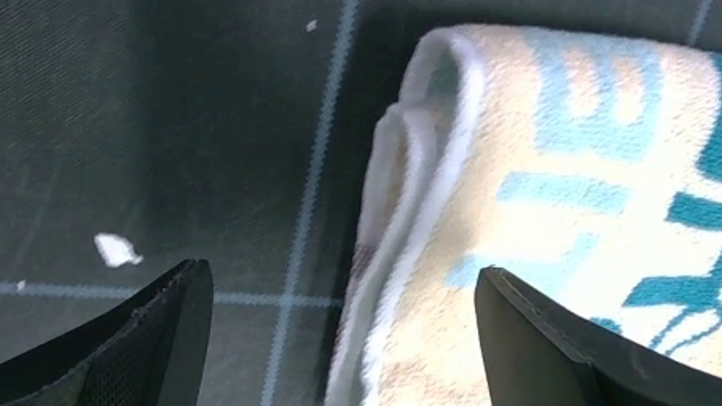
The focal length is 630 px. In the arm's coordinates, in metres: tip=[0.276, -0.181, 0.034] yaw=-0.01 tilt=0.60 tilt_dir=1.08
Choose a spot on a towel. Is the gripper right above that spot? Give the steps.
Towel: pixel (671, 190)
Going straight down, the gripper lands at: (318, 240)
Gap right in the image ≈ 0.091 m
Gap up in the image ≈ 0.014 m
Image right, in the arm's axes = (cos(yaw), sin(yaw)) = (cos(-0.01), sin(-0.01)) = (1.000, -0.010)
Image up, in the arm's axes = (-sin(yaw), cos(yaw)) = (0.010, 1.000)
Move = gap right * image right + gap up * image up = 0.091 * (1.000, -0.010) + 0.014 * (0.010, 1.000) = (0.091, 0.013) m
Goal = tip + move = (0.276, -0.181) + (0.091, 0.013) = (0.367, -0.168) m
Distance to move = sqrt(0.091^2 + 0.013^2) = 0.092 m
Lined up (within 0.02 m)? 0.092 >= 0.02, so no
